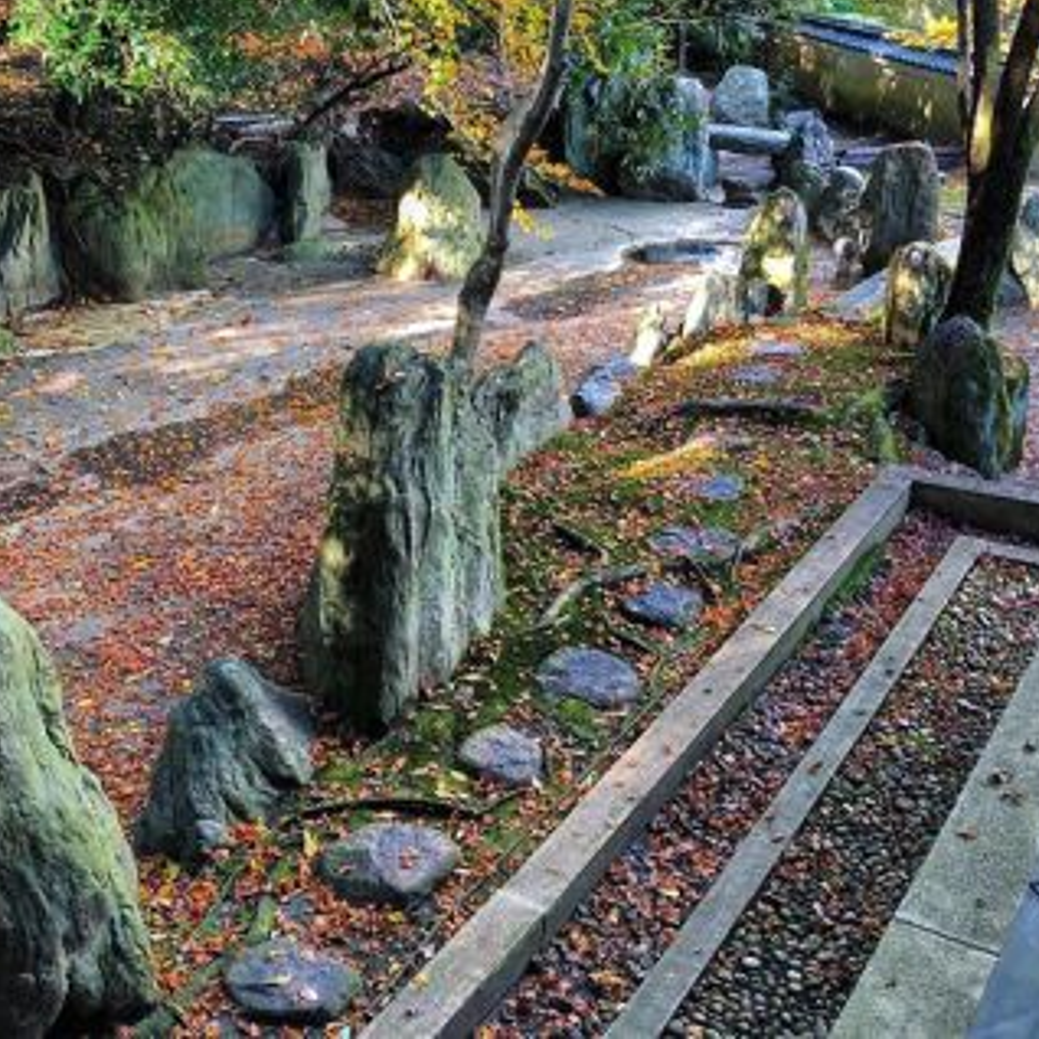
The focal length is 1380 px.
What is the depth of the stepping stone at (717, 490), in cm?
701.2
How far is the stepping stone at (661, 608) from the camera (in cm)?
588.7
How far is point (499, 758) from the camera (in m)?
4.80
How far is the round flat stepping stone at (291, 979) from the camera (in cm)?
366.3
